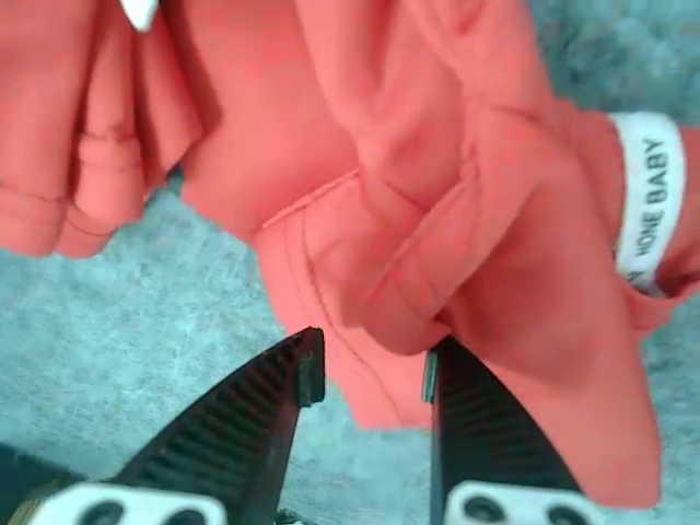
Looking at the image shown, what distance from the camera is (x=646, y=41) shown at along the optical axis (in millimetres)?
102

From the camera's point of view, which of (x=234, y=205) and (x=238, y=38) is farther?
(x=234, y=205)

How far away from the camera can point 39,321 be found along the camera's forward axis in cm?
17.5

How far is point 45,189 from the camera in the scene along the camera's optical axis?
0.099 metres

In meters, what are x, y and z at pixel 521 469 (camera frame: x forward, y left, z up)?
(0.082, -0.027, -0.034)

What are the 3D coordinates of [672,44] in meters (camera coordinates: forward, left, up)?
(0.102, -0.065, 0.045)

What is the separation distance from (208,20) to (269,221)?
0.050 meters

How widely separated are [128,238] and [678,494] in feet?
0.773

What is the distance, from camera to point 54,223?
4.29 inches

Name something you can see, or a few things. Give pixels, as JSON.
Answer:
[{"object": "red shirt", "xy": [436, 198]}]

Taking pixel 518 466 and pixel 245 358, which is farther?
pixel 245 358

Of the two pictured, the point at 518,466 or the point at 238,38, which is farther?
the point at 238,38

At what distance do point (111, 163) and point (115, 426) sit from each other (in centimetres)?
15.8

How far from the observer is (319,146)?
0.382 ft

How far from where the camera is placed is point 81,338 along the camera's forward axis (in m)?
0.180

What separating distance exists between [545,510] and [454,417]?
25 millimetres

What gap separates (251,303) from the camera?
0.160 m

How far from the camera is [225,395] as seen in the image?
102 millimetres
